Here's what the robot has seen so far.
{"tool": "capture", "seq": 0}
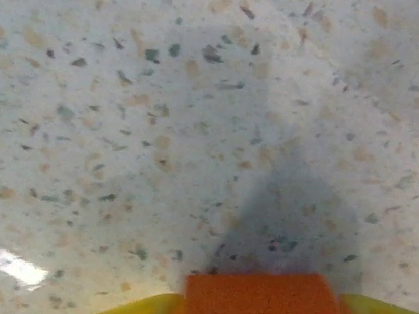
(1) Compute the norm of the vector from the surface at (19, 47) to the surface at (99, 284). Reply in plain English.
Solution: Approximately 5.3 cm.
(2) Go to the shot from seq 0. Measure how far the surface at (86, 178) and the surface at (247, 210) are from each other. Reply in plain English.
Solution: roughly 3.6 cm
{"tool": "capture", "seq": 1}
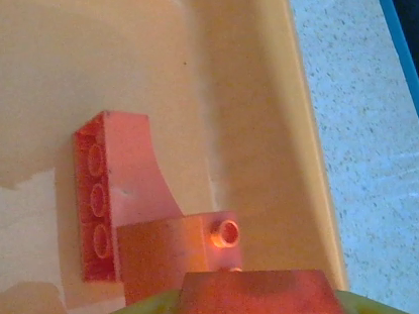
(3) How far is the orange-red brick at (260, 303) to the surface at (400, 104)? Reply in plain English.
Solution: Just about 37.9 cm.
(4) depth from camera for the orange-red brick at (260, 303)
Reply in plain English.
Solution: I'd estimate 7.7 cm.
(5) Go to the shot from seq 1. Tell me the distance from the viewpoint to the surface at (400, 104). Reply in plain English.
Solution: Looks like 39.3 cm.
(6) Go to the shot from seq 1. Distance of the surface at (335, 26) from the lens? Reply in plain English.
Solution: Roughly 34.9 cm from the viewpoint.
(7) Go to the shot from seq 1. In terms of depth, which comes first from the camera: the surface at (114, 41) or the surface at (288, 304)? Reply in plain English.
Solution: The surface at (288, 304) is the nearer one.
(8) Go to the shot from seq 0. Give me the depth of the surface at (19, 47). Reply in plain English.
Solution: I'd say 8.3 cm.
